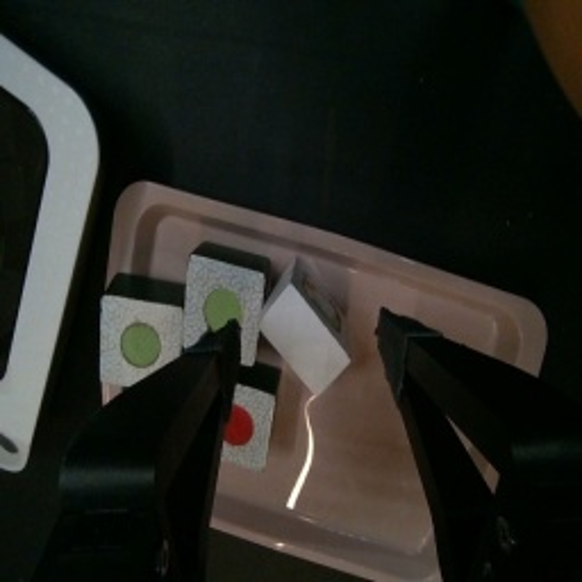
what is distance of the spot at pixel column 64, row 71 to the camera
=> Close to 18.0 cm.
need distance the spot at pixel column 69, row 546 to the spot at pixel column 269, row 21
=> I'd say 16.7 cm.
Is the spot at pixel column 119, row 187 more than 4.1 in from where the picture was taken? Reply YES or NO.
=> YES
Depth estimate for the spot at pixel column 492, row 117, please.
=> It's 16.3 cm away.
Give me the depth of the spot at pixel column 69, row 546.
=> Roughly 6.7 cm.
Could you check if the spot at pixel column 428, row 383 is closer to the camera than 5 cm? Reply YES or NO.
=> NO
